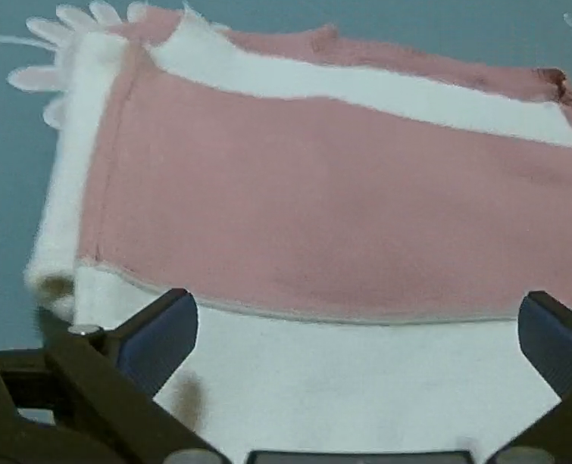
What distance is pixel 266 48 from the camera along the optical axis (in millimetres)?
314

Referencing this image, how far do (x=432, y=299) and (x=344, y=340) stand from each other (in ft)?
0.152

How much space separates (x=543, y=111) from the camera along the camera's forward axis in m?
0.332

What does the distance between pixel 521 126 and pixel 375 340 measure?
180 millimetres

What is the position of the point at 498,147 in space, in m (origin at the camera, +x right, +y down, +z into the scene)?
(0.120, -0.047, 0.300)

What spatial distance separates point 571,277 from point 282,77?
0.184 meters

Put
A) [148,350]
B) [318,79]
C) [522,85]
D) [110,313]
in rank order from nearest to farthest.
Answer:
1. [148,350]
2. [110,313]
3. [318,79]
4. [522,85]

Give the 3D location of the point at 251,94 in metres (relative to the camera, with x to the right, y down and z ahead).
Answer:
(-0.018, -0.068, 0.275)

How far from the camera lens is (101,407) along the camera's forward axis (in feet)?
0.253

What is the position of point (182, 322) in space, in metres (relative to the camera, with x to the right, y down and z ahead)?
(-0.025, 0.021, 0.130)

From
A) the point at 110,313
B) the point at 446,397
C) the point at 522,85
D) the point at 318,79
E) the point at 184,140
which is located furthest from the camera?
the point at 522,85

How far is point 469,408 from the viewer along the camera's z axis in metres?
0.211

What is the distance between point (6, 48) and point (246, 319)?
20.7 cm

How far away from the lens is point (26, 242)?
0.216m

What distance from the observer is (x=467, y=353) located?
22.6cm

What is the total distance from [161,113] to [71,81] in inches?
2.07

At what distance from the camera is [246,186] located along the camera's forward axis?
0.240m

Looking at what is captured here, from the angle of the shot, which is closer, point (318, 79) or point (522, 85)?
point (318, 79)

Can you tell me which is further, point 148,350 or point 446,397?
point 446,397

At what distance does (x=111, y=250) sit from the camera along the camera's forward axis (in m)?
0.199

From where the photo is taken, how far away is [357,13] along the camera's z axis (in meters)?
0.398

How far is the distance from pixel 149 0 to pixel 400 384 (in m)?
0.282

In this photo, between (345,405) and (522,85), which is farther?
(522,85)
